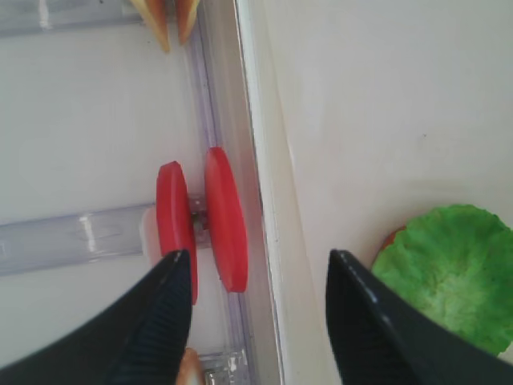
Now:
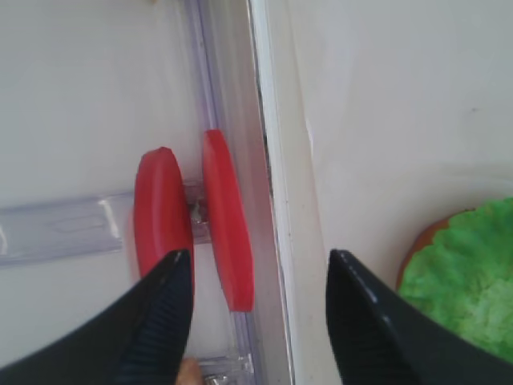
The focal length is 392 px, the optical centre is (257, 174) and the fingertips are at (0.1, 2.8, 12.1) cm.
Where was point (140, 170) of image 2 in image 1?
[159, 179]
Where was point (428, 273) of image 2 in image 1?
[392, 269]
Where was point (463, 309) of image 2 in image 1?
[423, 300]
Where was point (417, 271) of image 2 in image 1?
[382, 267]
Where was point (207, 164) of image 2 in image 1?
[209, 177]
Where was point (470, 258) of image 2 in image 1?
[425, 256]
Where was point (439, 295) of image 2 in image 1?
[403, 288]
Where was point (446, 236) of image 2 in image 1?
[403, 236]
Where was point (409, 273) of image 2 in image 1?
[376, 269]
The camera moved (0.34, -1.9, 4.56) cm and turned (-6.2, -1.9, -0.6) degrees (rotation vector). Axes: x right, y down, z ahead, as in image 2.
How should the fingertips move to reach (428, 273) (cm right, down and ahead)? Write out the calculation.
Match in image 1: (392, 269)
Lens distortion: small
Without the rotation = (392, 269) rotated by (6.2, 1.9, 0.6) degrees = (403, 227)
Disparity in y = 227 − 273 = -46 px
Pixels from centre = 227 − 174 = 53 px
Depth = (focal length × move down − pixels from centre × move ahead) ÷ disparity = (392 × (-1.9) − 53 × 4.56) ÷ (-46) = (-744.8 − 241.68) ÷ (-46) = -986.48 ÷ (-46) = 21.4 cm
Right of the camera = (x − centre x) × depth ÷ focal length = (428 − 257) × 21.4 ÷ 392 = 9.3 cm
Down from the camera = (y − centre y) × depth ÷ focal length = (273 − 174) × 21.4 ÷ 392 = 5.4 cm
Offset = (right, down, depth) − fingertips = (9.3, 5.4, 21.4) − (0.1, 2.8, 12.1) = (9.2, 2.6, 9.3) cm
Between the fingers? no
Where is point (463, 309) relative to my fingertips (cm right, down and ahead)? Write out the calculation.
Match in image 1: (423, 300)
Lens distortion: small
Without the rotation = (423, 300) rotated by (6.2, 1.9, 0.6) degrees = (432, 258)
Disparity in y = 258 − 309 = -51 px
Pixels from centre = 258 − 174 = 84 px
Depth = (focal length × move down − pixels from centre × move ahead) ÷ disparity = (392 × (-1.9) − 84 × 4.56) ÷ (-51) = (-744.8 − 383.04) ÷ (-51) = -1127.84 ÷ (-51) = 22.1 cm
Right of the camera ≈ 11.5 cm
Down from the camera ≈ 7.5 cm
Offset = (right, down, depth) − fingertips = (11.5, 7.5, 22.1) − (0.1, 2.8, 12.1) = (11.4, 4.7, 10.0) cm
Between the fingers? no
